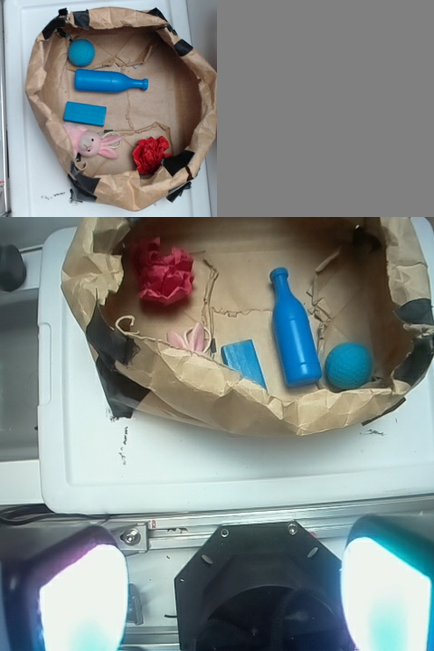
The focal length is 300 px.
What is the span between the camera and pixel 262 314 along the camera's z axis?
28.5 cm

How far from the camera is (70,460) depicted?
282 millimetres

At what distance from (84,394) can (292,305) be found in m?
0.209

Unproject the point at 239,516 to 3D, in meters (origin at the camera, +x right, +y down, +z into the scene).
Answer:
(0.021, 0.076, 0.273)

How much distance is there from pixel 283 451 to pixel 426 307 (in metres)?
0.155

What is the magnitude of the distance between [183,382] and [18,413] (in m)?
0.205

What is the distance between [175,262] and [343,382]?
0.597ft

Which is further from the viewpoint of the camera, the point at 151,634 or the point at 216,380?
the point at 151,634

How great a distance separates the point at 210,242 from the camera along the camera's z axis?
28.8 cm

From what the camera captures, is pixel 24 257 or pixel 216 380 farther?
pixel 24 257

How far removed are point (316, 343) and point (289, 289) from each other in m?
0.056

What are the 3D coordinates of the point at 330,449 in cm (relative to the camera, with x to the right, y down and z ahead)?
(10.5, 1.4, 27.3)

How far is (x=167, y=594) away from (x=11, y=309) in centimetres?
32.3

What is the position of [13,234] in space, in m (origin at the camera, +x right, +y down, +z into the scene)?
(-0.215, -0.211, 0.292)

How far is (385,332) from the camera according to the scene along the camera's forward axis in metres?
0.269

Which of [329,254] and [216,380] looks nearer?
[216,380]

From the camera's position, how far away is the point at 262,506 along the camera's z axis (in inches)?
10.78

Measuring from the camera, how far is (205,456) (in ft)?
0.912

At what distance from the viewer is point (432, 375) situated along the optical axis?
272 millimetres

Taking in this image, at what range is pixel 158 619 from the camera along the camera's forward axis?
271mm

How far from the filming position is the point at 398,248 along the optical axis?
0.598ft
